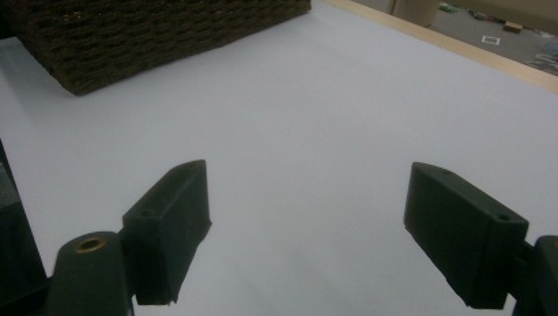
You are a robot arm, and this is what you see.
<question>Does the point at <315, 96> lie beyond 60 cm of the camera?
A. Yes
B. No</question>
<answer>B.</answer>
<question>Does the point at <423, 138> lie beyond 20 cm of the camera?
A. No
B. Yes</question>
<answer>B.</answer>
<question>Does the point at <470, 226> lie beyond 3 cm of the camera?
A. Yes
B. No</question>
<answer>A.</answer>
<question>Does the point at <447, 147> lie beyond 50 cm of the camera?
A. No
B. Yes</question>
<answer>A.</answer>
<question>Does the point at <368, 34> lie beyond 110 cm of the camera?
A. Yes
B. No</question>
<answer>B.</answer>
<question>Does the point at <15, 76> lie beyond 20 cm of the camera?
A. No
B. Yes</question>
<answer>B.</answer>
